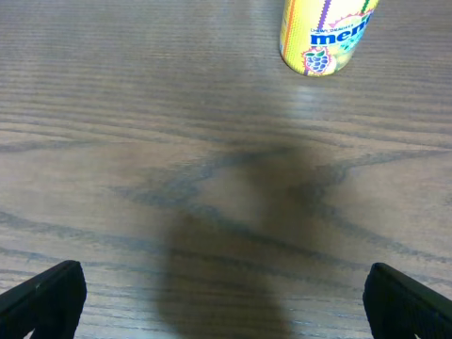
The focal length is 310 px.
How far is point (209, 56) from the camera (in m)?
0.246
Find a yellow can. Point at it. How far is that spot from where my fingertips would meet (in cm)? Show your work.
Where the fingertips would meet: at (218, 277), depth ~ 9.5 cm
Yellow can: at (325, 24), depth ~ 18.6 cm
Forward = object depth - fingertip depth = 18.6 - 9.5 = 9.1 cm
Right of the fingertips ~ 6.4 cm
Down from the fingertips ~ -12.3 cm
Distance = sqrt(forward**2 + right**2 + down**2) = sqrt(9.1**2 + 6.4**2 + (-12.3)**2) = 16.6 cm
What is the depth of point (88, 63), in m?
0.250
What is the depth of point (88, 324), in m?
0.182
